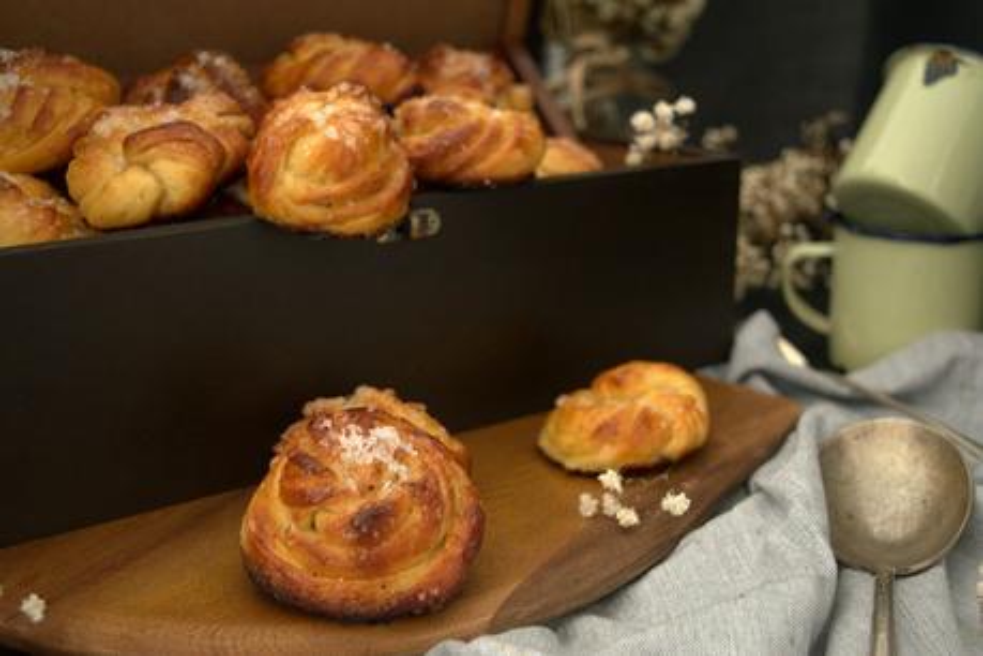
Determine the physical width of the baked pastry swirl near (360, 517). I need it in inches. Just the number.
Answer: 3.2
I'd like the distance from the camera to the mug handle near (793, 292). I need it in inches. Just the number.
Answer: 40.4
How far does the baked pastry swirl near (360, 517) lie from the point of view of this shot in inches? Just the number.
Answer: 28.6
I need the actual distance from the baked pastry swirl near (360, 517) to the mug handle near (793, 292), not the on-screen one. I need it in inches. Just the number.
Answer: 14.9
